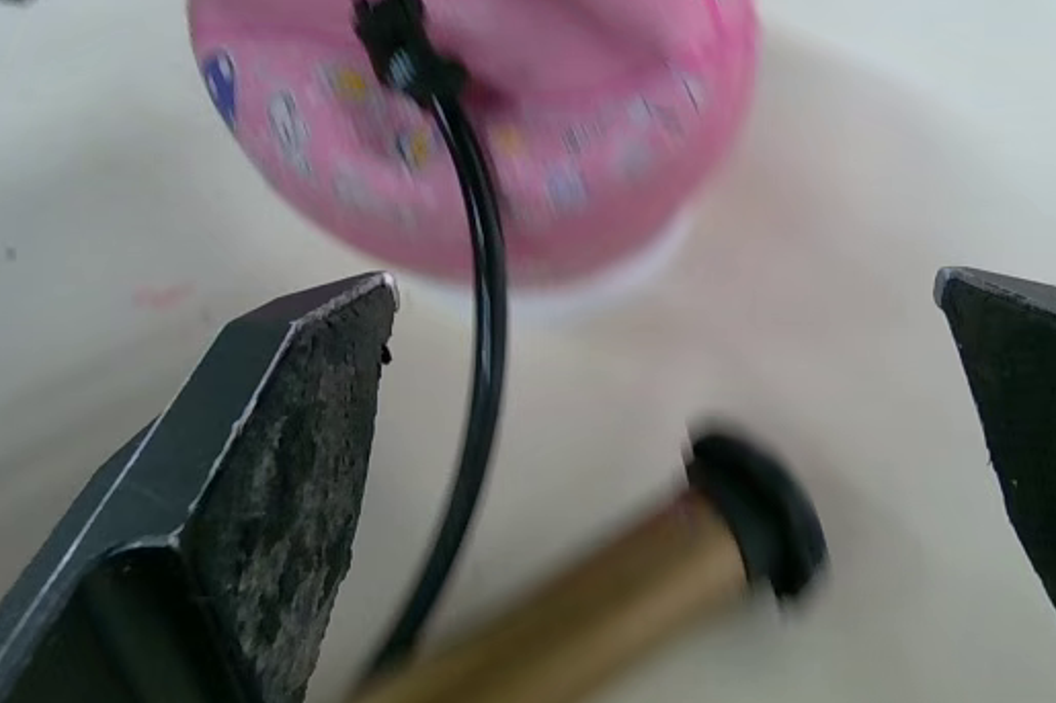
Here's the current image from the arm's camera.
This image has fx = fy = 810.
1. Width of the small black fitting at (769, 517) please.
2.0cm
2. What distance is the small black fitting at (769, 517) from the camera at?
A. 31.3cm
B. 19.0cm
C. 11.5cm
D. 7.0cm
B
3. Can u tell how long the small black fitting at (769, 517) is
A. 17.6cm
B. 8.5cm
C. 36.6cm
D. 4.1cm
D
